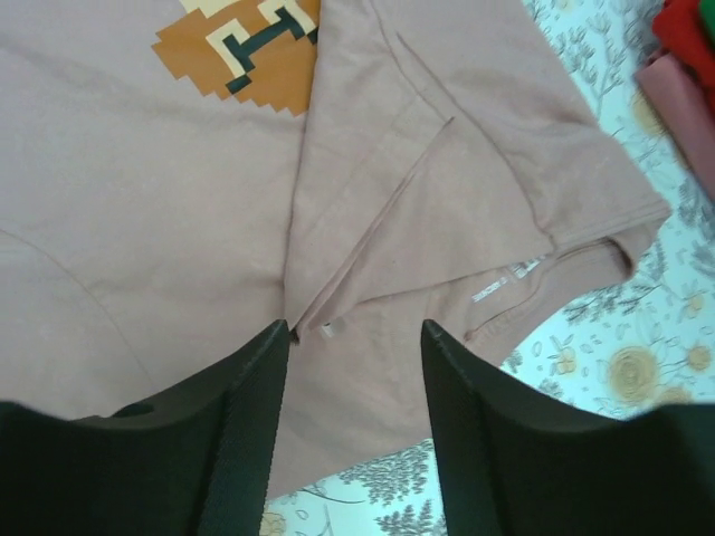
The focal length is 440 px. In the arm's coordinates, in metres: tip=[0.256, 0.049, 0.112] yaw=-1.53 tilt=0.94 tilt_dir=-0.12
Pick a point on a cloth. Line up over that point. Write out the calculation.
Cloth: pixel (448, 184)
Where the gripper would land: (318, 315)
Offset right in the image: about 0.077 m
Offset up in the image: about 0.077 m
Image right, in the arm's axes = (cos(yaw), sin(yaw)) = (cos(-1.53), sin(-1.53)) = (0.041, -0.999)
Image up, in the arm's axes = (-sin(yaw), cos(yaw)) = (0.999, 0.041)
Move = offset right * image right + offset up * image up = 0.077 * (0.041, -0.999) + 0.077 * (0.999, 0.041) = (0.080, -0.074) m
New position = tip + move = (0.256, 0.049) + (0.080, -0.074) = (0.336, -0.025) m
Length of the move = sqrt(0.080^2 + (-0.074)^2) = 0.109 m
Lined up before moving (within 0.02 m)? 0.109 >= 0.02, so no
